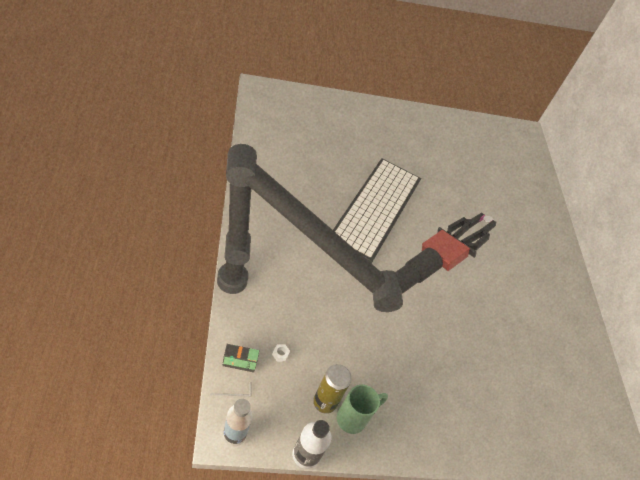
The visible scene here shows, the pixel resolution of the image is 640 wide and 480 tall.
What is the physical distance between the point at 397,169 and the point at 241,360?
766mm

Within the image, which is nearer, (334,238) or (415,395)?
(334,238)

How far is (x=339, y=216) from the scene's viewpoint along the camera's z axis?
5.401ft

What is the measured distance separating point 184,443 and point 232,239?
108.8cm

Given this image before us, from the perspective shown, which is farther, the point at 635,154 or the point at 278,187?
the point at 635,154

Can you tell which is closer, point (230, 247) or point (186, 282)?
point (230, 247)

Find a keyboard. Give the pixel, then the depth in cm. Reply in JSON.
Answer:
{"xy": [376, 208], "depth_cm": 166.7}

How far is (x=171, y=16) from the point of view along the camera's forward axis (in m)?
3.484

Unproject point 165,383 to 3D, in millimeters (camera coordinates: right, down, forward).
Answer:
(-550, 510, 2204)

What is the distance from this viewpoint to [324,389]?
4.048 feet

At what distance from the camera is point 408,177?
176.7 centimetres

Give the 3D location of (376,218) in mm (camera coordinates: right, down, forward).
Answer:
(150, -57, 1646)

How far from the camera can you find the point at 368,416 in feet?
4.003

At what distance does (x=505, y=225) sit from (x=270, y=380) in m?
0.833

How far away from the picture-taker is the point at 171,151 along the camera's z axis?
2.874 metres

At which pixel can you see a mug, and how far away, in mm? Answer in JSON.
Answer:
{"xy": [362, 404], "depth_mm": 1310}

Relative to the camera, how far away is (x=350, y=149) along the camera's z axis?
1.811 meters

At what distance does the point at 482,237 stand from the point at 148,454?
1399mm

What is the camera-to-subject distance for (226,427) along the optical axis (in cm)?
118.1
